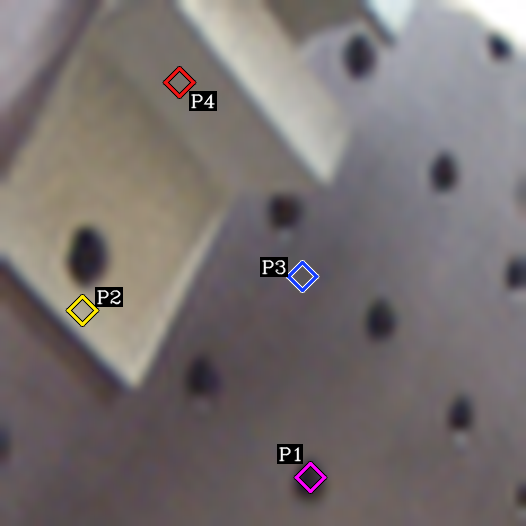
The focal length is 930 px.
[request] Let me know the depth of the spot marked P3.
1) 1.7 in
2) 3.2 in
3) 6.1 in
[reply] 3)
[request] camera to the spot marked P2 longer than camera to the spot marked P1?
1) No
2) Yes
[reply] 1)
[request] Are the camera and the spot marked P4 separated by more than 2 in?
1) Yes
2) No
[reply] 1)
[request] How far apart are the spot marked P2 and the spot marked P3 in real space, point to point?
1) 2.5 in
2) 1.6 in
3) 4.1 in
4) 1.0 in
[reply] 2)
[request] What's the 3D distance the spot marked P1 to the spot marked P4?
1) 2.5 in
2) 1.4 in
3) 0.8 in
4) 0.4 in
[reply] 1)
